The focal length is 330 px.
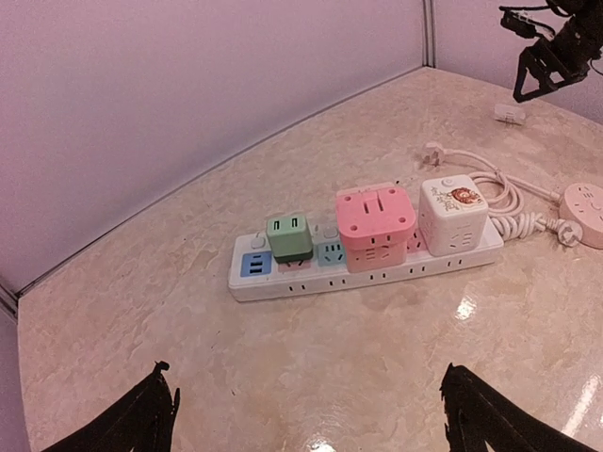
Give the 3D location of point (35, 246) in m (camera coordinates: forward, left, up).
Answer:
(0.453, 0.469, -0.035)

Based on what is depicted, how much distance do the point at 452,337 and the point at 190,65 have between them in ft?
1.801

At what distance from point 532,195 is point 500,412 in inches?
17.45

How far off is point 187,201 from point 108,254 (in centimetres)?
15.6

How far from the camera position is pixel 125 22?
0.396m

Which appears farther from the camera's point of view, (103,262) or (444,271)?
(103,262)

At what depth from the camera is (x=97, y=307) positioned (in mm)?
387

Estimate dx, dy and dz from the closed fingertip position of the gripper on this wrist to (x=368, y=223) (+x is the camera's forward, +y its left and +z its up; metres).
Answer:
(0.173, -0.052, 0.053)

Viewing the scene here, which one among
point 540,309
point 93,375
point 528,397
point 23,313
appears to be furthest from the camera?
point 23,313

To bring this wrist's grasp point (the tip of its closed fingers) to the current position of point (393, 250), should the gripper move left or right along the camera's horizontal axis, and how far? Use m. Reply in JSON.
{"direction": "right", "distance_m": 0.080}

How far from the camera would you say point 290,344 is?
311mm

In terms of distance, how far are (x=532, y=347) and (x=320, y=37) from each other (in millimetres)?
662

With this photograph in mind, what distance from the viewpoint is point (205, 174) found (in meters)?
0.575

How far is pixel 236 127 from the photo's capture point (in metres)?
0.615

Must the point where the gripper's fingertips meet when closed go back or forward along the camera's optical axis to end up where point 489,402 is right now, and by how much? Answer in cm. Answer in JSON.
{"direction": "back", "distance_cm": 2.8}

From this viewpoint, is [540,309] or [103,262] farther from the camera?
[103,262]

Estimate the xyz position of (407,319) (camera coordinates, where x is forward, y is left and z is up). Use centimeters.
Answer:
(30.7, -10.3, -9.1)

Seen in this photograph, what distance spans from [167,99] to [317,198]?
12.07 inches

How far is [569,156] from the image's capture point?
438mm

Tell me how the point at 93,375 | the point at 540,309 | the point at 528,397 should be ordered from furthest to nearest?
the point at 93,375, the point at 540,309, the point at 528,397

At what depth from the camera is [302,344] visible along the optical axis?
1.014 ft

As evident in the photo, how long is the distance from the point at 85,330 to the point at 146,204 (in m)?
0.272

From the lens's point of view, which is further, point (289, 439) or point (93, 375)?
point (93, 375)

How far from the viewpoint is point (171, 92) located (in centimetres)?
50.3

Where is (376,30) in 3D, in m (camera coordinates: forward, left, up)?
(0.706, -0.181, 0.480)

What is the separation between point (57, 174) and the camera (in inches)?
17.12

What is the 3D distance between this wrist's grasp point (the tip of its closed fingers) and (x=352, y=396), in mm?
198
